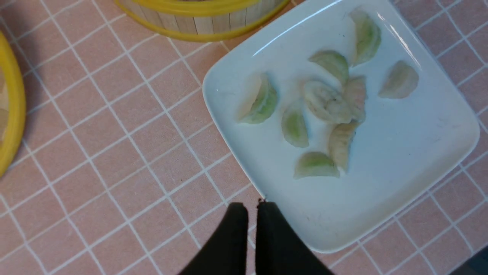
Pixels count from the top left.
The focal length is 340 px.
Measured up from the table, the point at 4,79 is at 3 cm.
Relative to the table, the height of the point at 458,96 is 2 cm.
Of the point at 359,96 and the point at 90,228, the point at 359,96 is higher.
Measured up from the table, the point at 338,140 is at 2 cm.
